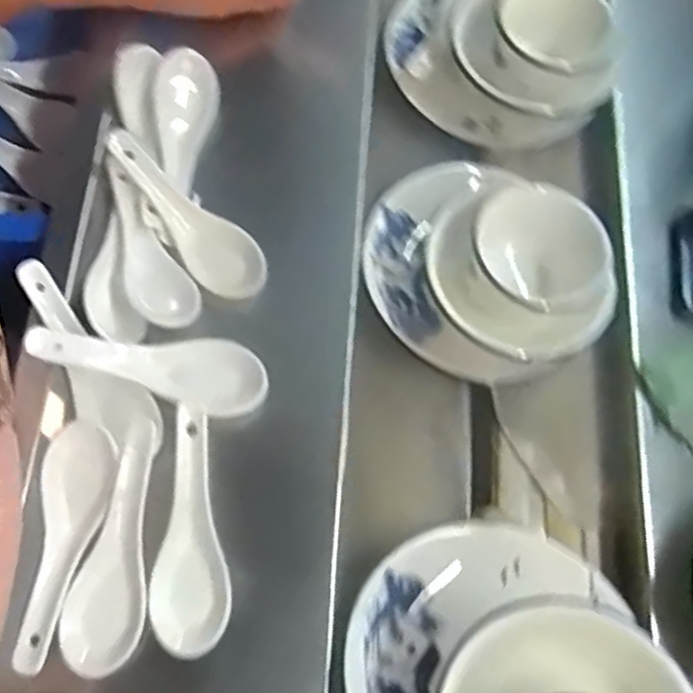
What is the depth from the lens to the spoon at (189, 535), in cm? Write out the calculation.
Opposite edges: (191, 409), (189, 659)
Real size across the line of sight ≈ 12.8 cm
Size in the image = √((191 − 189)² + (659 − 409)²) = 250 px
Focal length ≈ 740 px
Distance from the camera = focal length × real size / size in the image = 740 × 12.8 / 250 = 37.9 cm
